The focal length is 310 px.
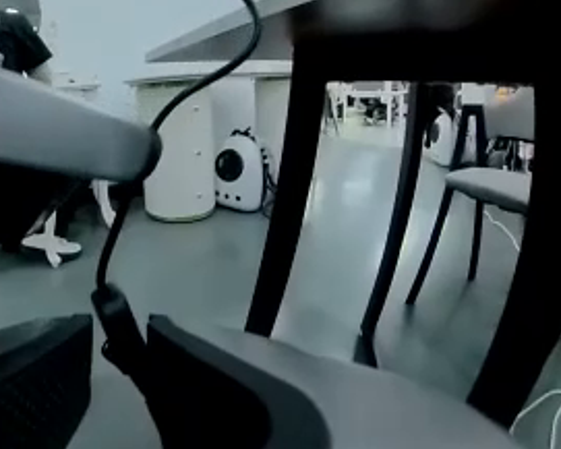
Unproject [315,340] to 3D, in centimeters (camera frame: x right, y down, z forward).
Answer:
(11.1, 32.7, 95.7)

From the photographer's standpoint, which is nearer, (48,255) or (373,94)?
(48,255)

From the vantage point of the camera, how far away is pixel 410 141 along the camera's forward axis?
69.2cm

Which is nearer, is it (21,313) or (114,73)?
(21,313)

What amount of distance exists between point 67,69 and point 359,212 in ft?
6.182

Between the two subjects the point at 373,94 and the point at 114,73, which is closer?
the point at 114,73

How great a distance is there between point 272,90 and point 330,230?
862 millimetres

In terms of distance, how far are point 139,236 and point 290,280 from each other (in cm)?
72.6

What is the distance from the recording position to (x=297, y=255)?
1419 mm

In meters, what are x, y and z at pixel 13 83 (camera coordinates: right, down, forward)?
(-0.084, -0.046, 0.069)

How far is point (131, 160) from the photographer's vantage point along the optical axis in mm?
100

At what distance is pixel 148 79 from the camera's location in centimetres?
122.5

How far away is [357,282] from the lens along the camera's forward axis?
125.7cm

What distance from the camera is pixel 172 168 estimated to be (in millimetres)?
1466

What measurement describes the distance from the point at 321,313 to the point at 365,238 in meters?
0.626

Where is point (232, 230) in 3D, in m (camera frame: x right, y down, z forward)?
(-0.226, 0.033, 1.577)

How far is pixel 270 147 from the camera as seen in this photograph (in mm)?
1778

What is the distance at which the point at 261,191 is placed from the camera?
1.768m

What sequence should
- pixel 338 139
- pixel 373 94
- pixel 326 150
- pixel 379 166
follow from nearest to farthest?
1. pixel 379 166
2. pixel 326 150
3. pixel 338 139
4. pixel 373 94

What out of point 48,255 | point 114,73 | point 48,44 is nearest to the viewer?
point 48,255

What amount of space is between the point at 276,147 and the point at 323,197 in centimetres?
46.0

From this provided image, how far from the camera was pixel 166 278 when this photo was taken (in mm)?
1134

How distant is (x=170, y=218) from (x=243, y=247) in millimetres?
421
